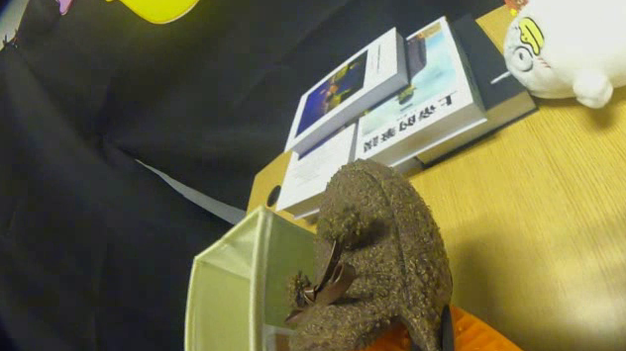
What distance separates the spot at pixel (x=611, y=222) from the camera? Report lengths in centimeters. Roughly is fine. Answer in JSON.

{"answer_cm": 17}

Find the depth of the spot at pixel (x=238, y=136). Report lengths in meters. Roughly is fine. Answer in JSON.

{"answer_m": 0.92}

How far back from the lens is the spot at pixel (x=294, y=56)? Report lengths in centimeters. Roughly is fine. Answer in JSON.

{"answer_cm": 71}

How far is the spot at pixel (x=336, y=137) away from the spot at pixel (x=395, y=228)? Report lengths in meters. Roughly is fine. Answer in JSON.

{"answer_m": 0.35}

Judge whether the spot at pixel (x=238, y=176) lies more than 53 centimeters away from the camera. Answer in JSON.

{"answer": true}

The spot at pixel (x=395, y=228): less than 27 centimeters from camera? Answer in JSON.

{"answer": true}

